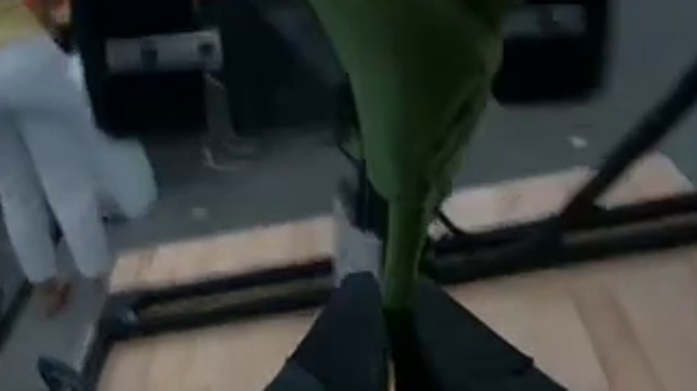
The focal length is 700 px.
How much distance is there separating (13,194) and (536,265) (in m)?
1.851

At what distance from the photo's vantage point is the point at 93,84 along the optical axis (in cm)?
25.4

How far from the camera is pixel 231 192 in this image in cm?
263.5

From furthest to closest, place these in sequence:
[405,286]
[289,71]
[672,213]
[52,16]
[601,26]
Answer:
[52,16], [672,213], [601,26], [289,71], [405,286]

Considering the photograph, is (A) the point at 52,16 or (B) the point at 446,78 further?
(A) the point at 52,16

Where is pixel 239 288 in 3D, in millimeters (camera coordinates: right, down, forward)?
(-133, 114, 847)

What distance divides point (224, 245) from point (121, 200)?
5.389 ft

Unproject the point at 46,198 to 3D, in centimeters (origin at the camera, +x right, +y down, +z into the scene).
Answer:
(-97.0, 1.0, 220.8)

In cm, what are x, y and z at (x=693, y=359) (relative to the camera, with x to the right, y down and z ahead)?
(31.9, 15.2, 64.7)

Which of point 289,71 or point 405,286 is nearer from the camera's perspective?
point 405,286

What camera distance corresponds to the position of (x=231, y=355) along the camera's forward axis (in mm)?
776

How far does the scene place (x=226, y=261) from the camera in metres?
0.901

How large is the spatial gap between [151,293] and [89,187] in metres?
1.467

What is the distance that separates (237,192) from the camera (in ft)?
8.621

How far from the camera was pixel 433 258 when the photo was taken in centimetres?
80.7

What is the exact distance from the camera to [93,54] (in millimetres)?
250

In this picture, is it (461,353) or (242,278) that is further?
(242,278)

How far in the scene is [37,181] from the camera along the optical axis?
85.40 inches

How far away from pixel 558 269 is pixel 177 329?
0.448 meters

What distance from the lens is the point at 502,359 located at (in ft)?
0.251

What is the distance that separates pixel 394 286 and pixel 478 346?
21mm

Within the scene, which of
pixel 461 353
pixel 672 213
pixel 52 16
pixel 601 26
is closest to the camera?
pixel 461 353

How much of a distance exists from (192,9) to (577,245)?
635 mm
